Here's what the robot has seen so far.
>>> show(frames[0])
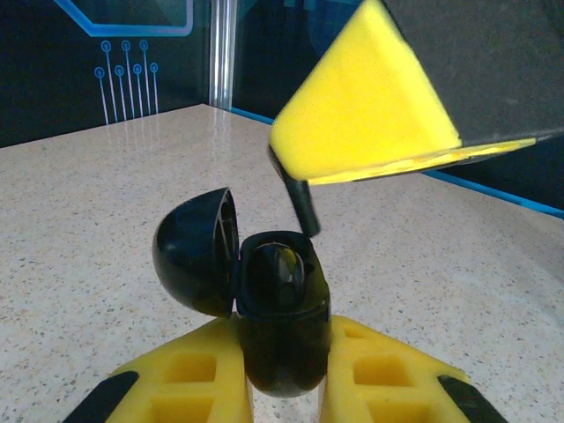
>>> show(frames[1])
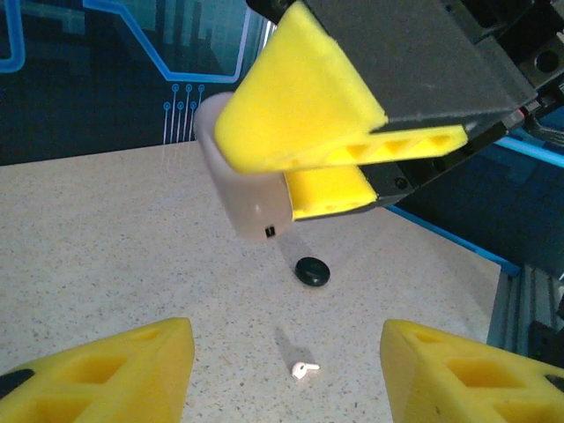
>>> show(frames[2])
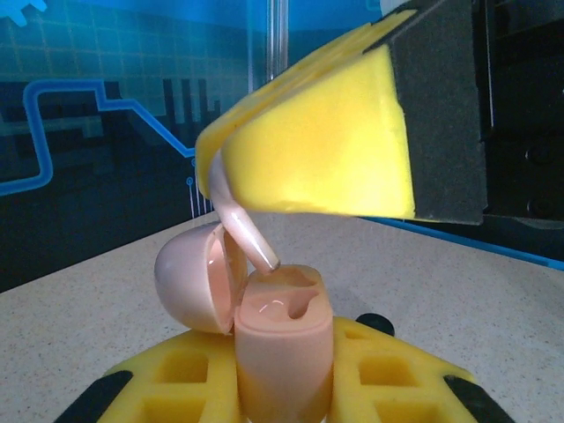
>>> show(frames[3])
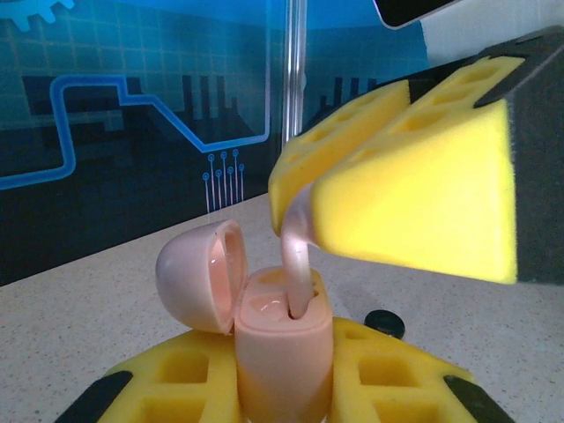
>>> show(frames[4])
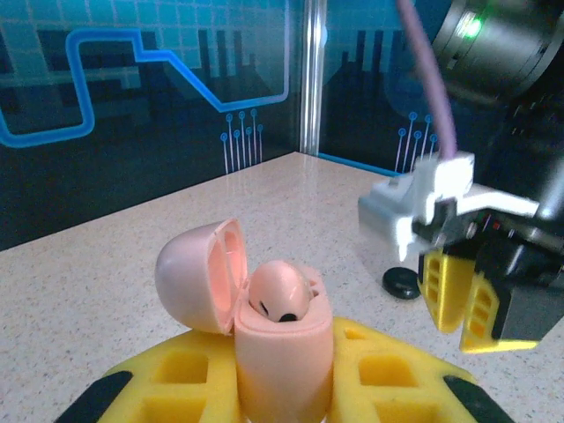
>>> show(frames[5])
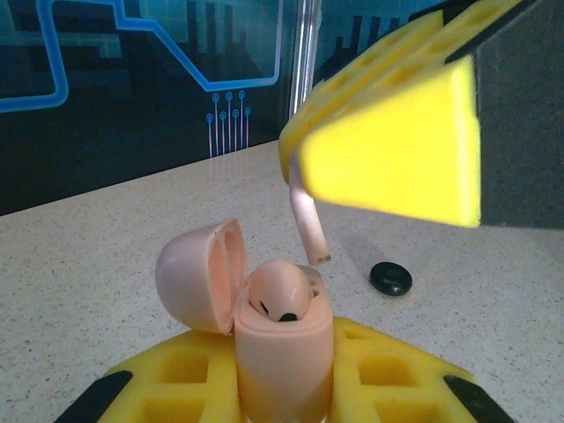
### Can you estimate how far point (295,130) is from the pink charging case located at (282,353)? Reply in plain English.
In the real scene, the pink charging case located at (282,353) and point (295,130) are separated by 0.055 m, point to point.

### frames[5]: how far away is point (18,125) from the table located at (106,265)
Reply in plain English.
The vector from the table located at (106,265) to point (18,125) has a length of 0.246 m.

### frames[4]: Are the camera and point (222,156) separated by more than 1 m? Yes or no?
no

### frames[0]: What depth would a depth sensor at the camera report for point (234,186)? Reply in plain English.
The depth of point (234,186) is 0.462 m.

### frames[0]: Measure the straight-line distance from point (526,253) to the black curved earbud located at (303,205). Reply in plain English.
Straight-line distance, point (526,253) to the black curved earbud located at (303,205): 0.428 m.

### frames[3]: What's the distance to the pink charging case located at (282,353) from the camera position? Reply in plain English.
The picture puts the pink charging case located at (282,353) at a depth of 0.065 m.

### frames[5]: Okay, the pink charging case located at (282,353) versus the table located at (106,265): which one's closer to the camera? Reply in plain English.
Comparing the pink charging case located at (282,353) with the table located at (106,265), the nearer to the camera is the pink charging case.

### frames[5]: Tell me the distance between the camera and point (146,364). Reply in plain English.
The depth at point (146,364) is 0.064 m.

